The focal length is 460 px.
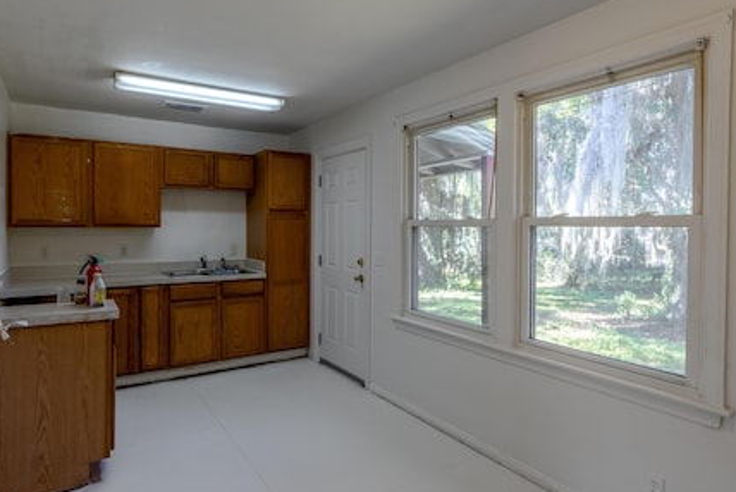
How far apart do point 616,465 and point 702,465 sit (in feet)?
1.18

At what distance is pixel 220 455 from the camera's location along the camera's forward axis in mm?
2701

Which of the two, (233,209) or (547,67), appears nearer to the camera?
(547,67)

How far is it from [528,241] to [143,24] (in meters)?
2.39

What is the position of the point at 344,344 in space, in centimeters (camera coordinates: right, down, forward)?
(-22, 90, 422)

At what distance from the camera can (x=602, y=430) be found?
2.21 m

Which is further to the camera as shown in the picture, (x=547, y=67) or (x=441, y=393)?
(x=441, y=393)

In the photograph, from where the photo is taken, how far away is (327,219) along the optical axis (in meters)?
4.47

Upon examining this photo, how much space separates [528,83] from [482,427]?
6.59 feet

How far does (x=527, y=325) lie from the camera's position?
2.62 m

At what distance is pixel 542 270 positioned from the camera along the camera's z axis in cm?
257

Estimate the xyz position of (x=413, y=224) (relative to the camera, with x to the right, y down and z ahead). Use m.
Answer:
(0.33, -0.17, 3.43)

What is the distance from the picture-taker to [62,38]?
2.50 meters

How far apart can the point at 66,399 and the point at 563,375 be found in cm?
254

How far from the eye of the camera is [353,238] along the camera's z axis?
4.08 metres

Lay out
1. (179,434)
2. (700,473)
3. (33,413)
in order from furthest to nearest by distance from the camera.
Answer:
(179,434)
(33,413)
(700,473)

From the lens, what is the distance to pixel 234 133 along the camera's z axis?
4.85m

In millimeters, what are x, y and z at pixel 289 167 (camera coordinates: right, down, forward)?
(-794, -790, 4542)

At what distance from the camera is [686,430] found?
1.93 metres

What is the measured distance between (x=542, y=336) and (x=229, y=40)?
7.91 ft

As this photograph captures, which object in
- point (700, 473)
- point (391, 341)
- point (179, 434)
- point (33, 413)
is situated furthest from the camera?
point (391, 341)

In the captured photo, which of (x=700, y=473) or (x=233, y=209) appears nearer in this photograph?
(x=700, y=473)

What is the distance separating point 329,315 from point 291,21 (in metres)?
2.81
